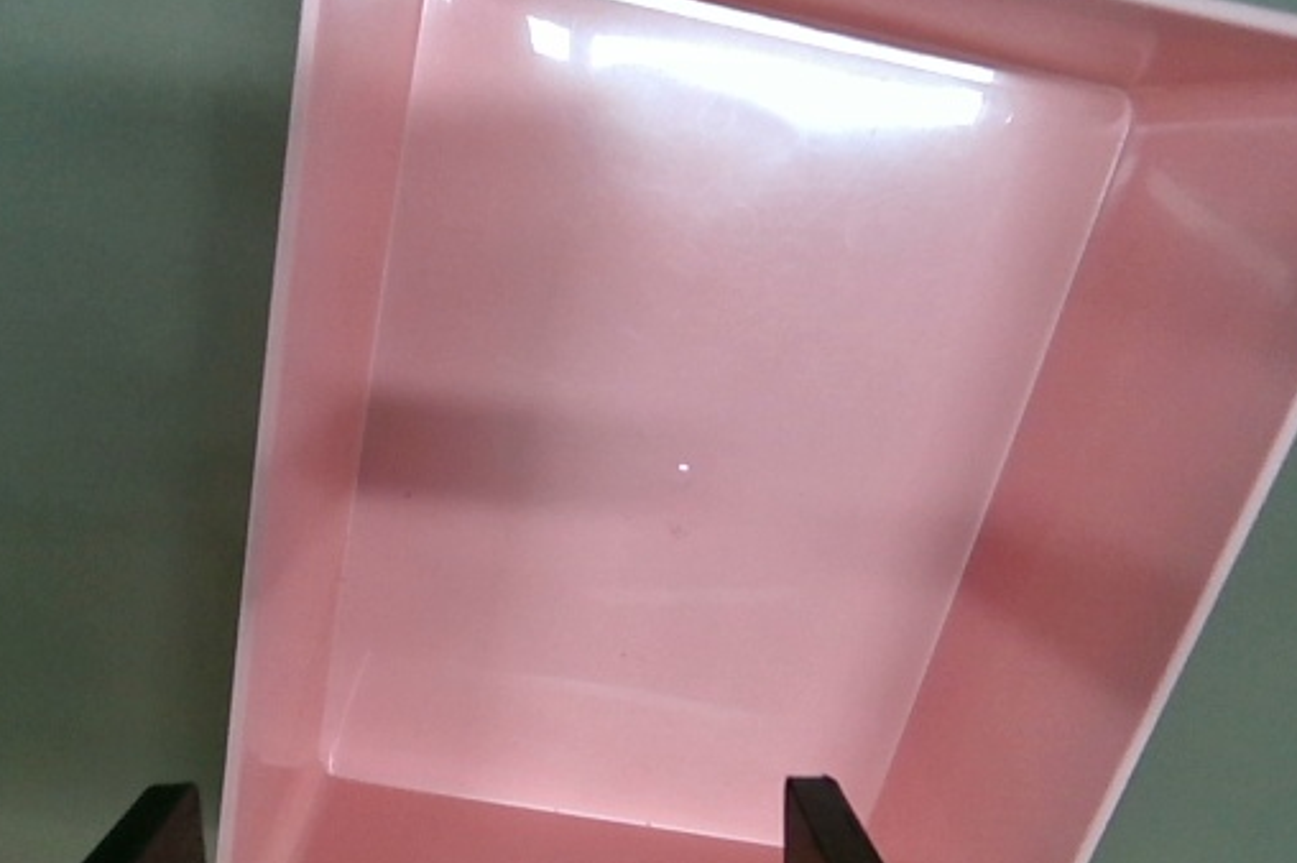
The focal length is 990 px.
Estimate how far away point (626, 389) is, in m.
0.332
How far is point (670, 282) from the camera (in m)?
0.319
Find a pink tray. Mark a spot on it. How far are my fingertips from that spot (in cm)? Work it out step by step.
Where the fingertips would meet: at (494, 795), depth ~ 16.4 cm
Pink tray: at (287, 330), depth ~ 22.8 cm
Ahead = object depth - fingertip depth = 22.8 - 16.4 = 6.4 cm
Right of the fingertips ~ -5.2 cm
Down from the fingertips ~ -8.4 cm
Total distance = sqrt(ahead**2 + right**2 + down**2) = sqrt(6.4**2 + (-5.2)**2 + (-8.4)**2) = 11.8 cm
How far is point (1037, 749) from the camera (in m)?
0.299
